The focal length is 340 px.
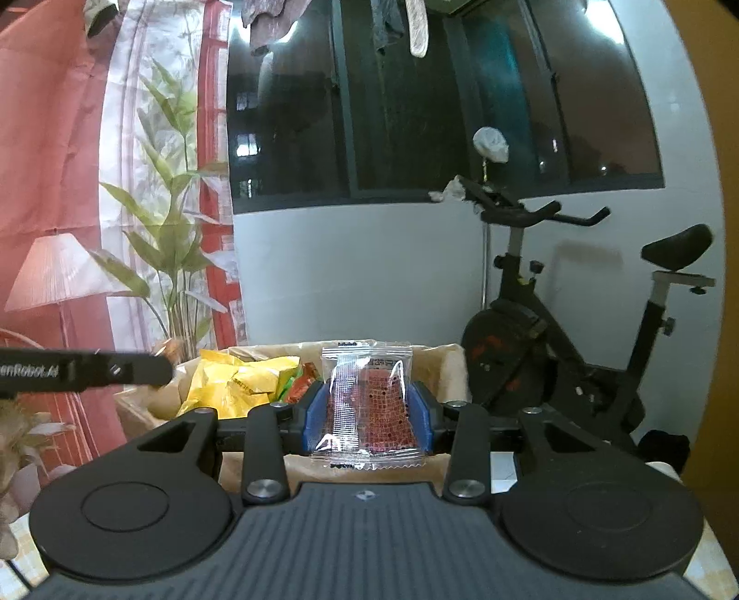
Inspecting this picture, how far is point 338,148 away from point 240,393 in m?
1.358

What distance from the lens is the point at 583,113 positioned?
1088 millimetres

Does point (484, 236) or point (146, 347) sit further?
point (484, 236)

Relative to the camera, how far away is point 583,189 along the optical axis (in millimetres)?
1163

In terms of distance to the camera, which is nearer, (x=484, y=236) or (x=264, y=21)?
(x=264, y=21)

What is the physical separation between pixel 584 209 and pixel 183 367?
4.506 feet

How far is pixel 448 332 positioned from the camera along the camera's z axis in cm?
156.1

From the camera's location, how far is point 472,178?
167.4 centimetres

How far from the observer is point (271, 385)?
0.322 meters

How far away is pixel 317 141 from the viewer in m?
1.379

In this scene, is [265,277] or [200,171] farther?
[265,277]

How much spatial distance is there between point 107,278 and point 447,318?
1.351 m

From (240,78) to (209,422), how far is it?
5.167ft

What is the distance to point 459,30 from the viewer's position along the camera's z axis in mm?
1522

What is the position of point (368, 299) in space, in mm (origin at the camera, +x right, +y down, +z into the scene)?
(8, -22, 1369)

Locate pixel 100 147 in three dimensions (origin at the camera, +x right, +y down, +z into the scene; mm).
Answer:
(-528, -313, 476)

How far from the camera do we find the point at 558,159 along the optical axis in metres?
1.296

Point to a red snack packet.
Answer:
(370, 402)
